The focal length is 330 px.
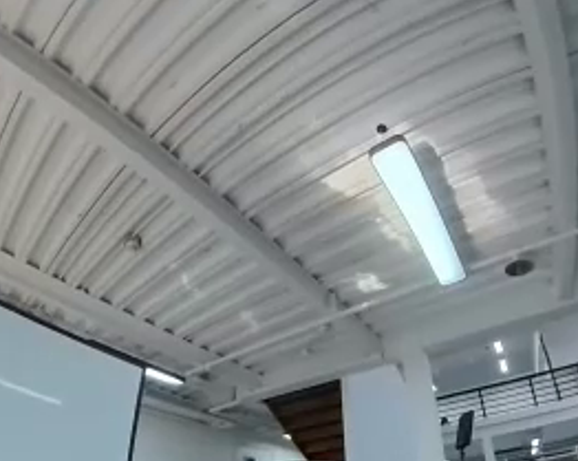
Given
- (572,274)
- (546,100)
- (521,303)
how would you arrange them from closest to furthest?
(546,100), (572,274), (521,303)

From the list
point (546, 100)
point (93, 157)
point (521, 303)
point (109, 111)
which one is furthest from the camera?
point (521, 303)

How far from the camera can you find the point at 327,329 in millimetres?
3325

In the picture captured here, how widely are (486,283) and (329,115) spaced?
2.058 metres

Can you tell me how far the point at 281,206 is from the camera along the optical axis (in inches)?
89.52

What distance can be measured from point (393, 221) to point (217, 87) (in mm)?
1382

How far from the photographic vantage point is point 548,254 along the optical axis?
7.938 feet

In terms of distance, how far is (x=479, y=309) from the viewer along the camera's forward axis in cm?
290.1

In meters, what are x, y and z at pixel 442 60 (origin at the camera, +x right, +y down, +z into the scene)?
(0.708, -0.870, 1.587)

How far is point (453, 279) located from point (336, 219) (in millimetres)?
908

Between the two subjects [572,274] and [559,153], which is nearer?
[559,153]

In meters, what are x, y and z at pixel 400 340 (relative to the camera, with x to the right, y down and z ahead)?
(1.171, 1.099, 3.227)

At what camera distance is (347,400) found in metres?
3.379

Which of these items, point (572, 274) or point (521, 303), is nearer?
point (572, 274)

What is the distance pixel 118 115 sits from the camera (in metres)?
1.805

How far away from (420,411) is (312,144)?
97.34 inches

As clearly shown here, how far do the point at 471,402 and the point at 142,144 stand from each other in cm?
698.6

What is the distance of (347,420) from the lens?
3.199 m

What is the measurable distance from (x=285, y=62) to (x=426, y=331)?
8.828 feet

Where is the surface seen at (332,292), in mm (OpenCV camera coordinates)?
(374, 524, 2882)

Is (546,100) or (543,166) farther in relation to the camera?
(543,166)

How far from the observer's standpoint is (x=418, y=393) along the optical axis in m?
2.757

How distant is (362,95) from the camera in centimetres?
175.8
